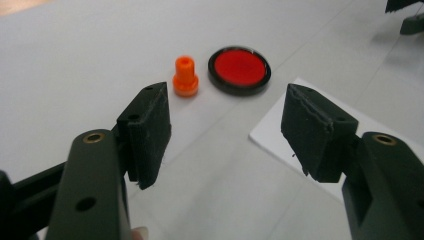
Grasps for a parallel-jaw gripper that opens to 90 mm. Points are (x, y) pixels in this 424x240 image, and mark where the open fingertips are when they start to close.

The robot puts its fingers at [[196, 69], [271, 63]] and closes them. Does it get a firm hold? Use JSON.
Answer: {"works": true}

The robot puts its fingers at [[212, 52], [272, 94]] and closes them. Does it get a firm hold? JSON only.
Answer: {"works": true}

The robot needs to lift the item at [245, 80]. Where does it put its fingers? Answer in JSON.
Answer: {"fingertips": [[199, 63], [278, 81]]}

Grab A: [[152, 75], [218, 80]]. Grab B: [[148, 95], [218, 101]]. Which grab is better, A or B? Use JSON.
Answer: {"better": "A", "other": "misses"}

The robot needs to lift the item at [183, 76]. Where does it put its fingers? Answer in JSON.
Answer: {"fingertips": [[155, 72], [217, 94]]}

